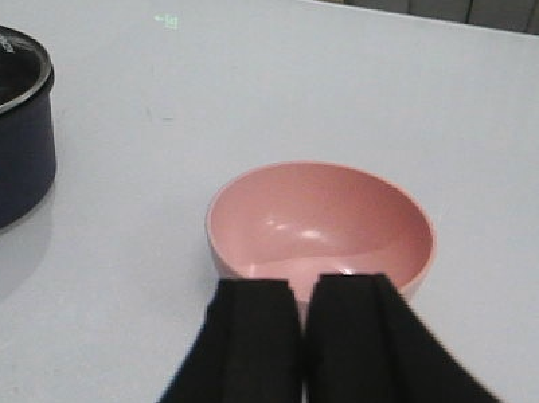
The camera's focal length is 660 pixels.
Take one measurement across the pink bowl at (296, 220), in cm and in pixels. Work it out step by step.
Physical size ≈ 13.1 cm
Edges: (211, 247), (427, 219)
Apparent size = √((427 - 211)² + (247 - 219)²) = 218 px
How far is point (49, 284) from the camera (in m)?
0.405
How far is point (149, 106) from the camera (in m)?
0.610
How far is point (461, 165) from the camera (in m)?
0.564
